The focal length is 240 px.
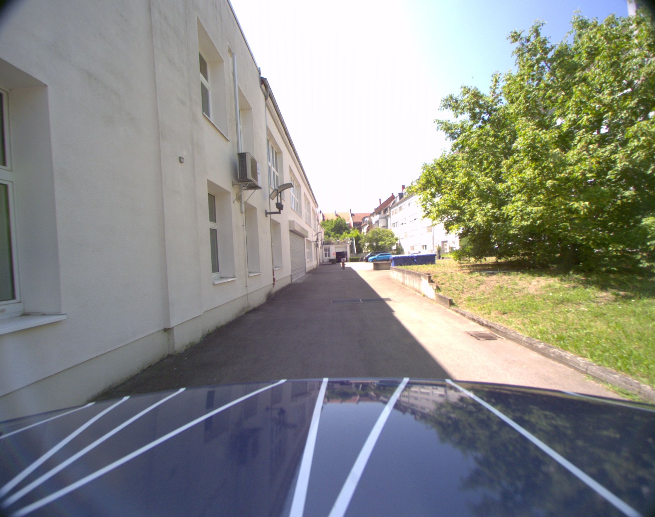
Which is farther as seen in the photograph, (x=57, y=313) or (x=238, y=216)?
(x=238, y=216)

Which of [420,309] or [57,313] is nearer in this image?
[57,313]

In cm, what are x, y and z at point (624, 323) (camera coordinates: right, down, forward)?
(552, 122, 449)

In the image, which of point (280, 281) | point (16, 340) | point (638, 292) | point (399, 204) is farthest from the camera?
point (399, 204)

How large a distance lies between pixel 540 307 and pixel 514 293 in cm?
93

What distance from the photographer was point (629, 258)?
578cm

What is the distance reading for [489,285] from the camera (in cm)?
746

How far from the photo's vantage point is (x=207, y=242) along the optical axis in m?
5.21

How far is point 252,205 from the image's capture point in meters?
7.83

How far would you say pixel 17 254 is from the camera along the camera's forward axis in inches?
89.3

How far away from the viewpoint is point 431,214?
8.95 metres

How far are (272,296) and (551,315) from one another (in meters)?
8.44

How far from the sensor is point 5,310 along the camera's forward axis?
2.25 m

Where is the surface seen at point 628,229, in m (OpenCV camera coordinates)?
(8.07, -0.78, 6.48)

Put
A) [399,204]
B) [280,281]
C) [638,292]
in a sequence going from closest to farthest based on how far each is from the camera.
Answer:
[638,292]
[280,281]
[399,204]

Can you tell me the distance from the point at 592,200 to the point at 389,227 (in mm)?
56636

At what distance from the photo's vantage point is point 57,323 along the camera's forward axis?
7.66ft

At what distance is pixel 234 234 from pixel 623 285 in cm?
1023

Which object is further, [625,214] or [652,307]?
[625,214]

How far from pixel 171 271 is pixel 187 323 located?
98 cm

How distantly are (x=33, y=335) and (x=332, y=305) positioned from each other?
7.75 meters

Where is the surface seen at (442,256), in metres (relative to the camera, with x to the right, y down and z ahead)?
(14.83, -0.20, 31.13)

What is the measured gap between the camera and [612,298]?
5.44 metres
